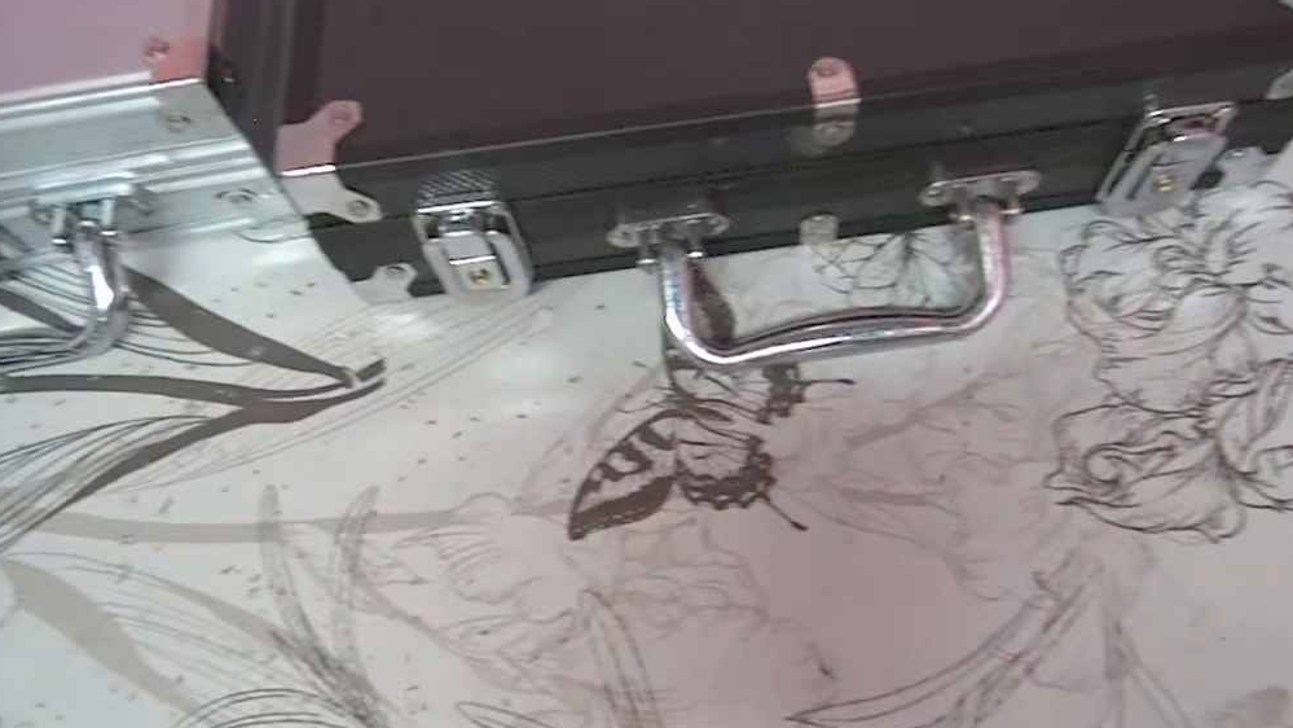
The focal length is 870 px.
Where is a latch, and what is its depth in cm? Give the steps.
Position in the image: (474, 250)
Endpoints: (424, 255), (522, 241)
Size in pixels = √((522 − 424)² + (255 − 241)²) = 99 px
Physical size ≈ 2.8 cm
Depth = focal length × physical size ÷ size in pixels = 870 × 2.8 ÷ 99 = 24.6 cm
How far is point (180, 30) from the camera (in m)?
0.258
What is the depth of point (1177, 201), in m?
0.278
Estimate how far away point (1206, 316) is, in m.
0.269
